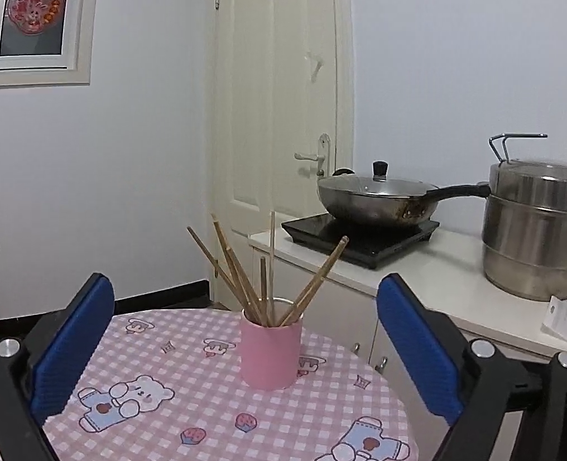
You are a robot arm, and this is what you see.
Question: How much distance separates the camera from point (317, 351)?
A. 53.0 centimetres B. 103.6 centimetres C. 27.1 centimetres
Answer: A. 53.0 centimetres

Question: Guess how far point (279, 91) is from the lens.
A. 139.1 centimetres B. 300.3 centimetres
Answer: A. 139.1 centimetres

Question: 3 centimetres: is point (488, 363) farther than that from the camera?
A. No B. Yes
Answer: B. Yes

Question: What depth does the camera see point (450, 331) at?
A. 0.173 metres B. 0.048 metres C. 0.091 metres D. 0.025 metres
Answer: C. 0.091 metres

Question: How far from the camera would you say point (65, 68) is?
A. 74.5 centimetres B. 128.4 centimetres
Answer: B. 128.4 centimetres

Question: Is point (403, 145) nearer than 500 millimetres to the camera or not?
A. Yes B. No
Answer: B. No

